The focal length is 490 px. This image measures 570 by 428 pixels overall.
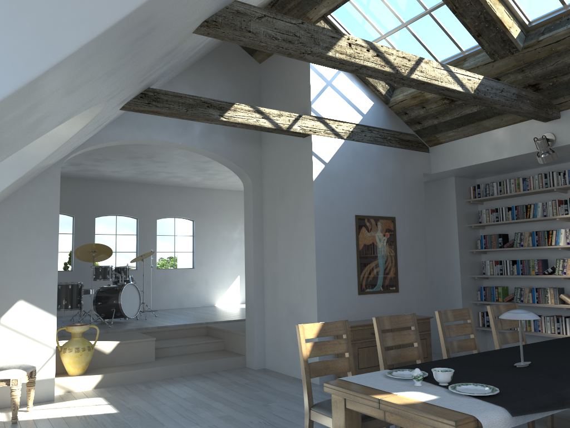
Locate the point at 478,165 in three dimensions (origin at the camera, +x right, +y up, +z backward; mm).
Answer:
(2716, 674, -6912)

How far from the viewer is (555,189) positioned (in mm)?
6661

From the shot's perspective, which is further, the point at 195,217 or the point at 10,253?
the point at 195,217

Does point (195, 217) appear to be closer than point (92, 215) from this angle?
No

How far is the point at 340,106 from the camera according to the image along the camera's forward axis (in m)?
6.60

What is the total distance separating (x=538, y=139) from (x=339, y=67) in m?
3.10

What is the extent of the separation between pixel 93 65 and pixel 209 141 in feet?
15.6

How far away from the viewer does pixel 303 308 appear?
629cm

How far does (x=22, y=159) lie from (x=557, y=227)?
6.68m

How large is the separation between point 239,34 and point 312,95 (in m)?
2.88

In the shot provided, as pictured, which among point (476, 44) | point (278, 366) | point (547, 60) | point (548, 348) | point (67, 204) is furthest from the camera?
point (67, 204)

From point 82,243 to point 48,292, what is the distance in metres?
5.39

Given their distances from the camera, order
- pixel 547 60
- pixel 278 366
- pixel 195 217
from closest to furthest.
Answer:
pixel 547 60
pixel 278 366
pixel 195 217

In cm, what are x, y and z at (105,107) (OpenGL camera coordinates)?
(-147, 87, -406)

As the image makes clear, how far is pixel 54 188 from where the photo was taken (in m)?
5.75

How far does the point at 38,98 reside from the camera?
199 centimetres

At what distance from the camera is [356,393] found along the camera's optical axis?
2.67m

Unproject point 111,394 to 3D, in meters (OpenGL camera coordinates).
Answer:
(-2.02, -2.09, -5.73)

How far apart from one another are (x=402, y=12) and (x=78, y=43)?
5.09 metres

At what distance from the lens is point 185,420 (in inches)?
184

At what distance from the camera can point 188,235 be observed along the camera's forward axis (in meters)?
12.2

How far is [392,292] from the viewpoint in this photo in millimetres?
6754

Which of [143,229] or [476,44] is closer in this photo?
[476,44]
